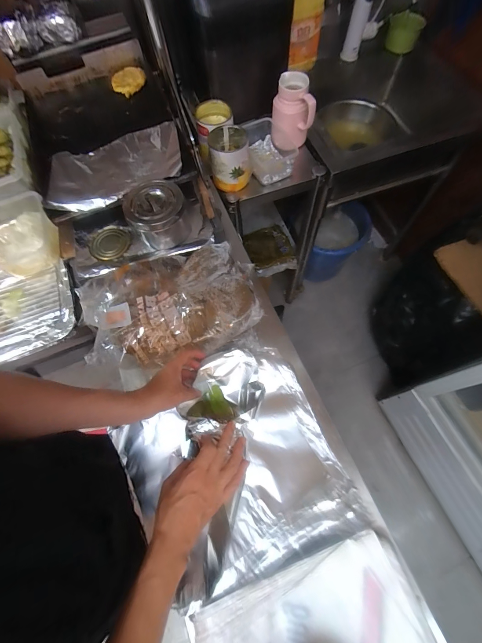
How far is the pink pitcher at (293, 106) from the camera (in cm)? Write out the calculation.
Edge pixels: (295, 70), (288, 152)
True span ≈ 22.4 cm
Span in pixels = √((295 - 288)² + (152 - 70)²) = 82 px
Focal length ≈ 290 px
Distance from the camera = focal length · true span / span in pixels = 290 · 22.4 / 82 = 79.2 cm
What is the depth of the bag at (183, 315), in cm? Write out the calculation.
Edge pixels: (89, 359), (254, 292)
True span ≈ 35.0 cm
Span in pixels = √((254 - 89)² + (359 - 292)²) = 178 px
Distance from the camera = focal length · true span / span in pixels = 290 · 35.0 / 178 = 57.0 cm
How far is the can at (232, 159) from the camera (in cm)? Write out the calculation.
Edge pixels: (226, 125), (234, 192)
True span ≈ 18.2 cm
Span in pixels = √((234 - 226)² + (192 - 125)²) = 67 px
Distance from the camera = focal length · true span / span in pixels = 290 · 18.2 / 67 = 78.8 cm
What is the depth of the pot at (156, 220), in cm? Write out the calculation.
Edge pixels: (156, 181), (156, 250)
True span ≈ 14.8 cm
Span in pixels = 250 - 181 = 69 px
Distance from the camera = focal length · true span / span in pixels = 290 · 14.8 / 69 = 62.2 cm
